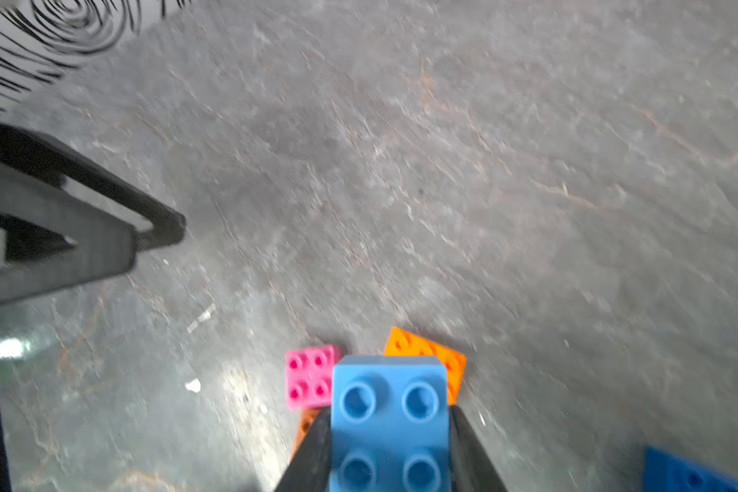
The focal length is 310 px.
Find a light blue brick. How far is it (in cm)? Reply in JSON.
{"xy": [388, 415], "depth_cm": 8.1}
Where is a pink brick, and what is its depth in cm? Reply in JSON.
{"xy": [310, 364], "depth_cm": 19.4}
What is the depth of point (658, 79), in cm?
25.2
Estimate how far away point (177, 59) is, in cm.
32.4
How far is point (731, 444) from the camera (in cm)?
17.4
